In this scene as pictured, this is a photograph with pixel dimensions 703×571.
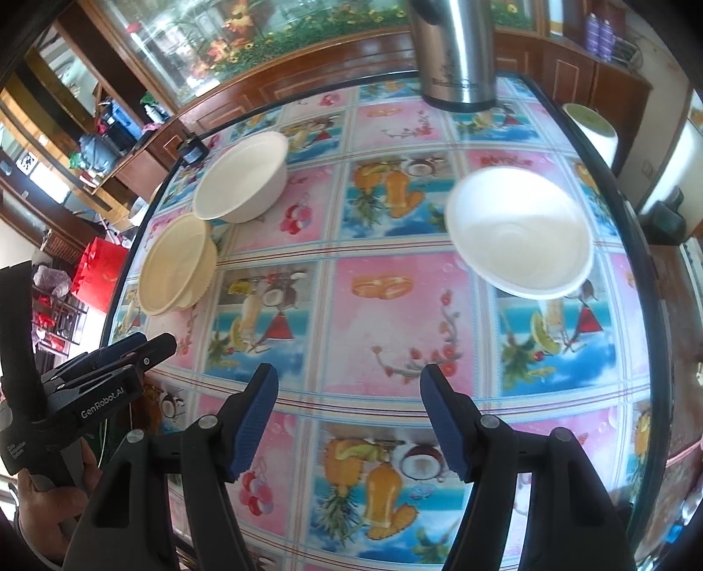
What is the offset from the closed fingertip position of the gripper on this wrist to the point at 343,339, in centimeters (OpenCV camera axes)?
(-0.6, -0.1, 10.1)

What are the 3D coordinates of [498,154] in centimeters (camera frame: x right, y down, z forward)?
(18.1, -17.3, 25.8)

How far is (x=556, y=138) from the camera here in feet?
0.798

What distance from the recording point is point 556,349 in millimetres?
171

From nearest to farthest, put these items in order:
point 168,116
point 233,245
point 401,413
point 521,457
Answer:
point 521,457 < point 401,413 < point 233,245 < point 168,116

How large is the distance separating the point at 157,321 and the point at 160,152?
52.82 inches

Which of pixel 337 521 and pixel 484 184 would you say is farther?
pixel 484 184

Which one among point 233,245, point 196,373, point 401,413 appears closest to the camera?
point 401,413

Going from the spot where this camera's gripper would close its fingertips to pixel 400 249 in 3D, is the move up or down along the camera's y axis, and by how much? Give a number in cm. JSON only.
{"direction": "up", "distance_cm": 8.1}

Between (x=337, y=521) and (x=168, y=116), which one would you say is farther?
(x=168, y=116)

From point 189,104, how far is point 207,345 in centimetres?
140.8

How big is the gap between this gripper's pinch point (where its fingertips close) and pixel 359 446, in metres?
0.102

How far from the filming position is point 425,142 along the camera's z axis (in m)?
0.295

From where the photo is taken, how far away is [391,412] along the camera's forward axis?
19.5 cm

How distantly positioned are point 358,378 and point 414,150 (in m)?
0.270

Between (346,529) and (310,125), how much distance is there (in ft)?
1.749

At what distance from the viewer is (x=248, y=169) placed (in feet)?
1.134

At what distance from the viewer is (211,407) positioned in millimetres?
241

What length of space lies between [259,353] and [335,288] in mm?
98

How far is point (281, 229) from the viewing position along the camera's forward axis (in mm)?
302

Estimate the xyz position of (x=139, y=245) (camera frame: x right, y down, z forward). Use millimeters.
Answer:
(-435, -108, 429)

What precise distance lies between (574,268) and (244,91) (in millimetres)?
1370

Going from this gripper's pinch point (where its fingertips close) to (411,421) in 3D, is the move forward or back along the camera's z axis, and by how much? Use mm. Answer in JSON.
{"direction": "forward", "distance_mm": 59}

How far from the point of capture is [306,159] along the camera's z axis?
0.345 meters

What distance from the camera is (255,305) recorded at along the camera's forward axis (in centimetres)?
27.1

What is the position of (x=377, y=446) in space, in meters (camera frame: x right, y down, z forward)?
(0.022, 0.115, 0.188)

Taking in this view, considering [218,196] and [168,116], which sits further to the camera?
[168,116]
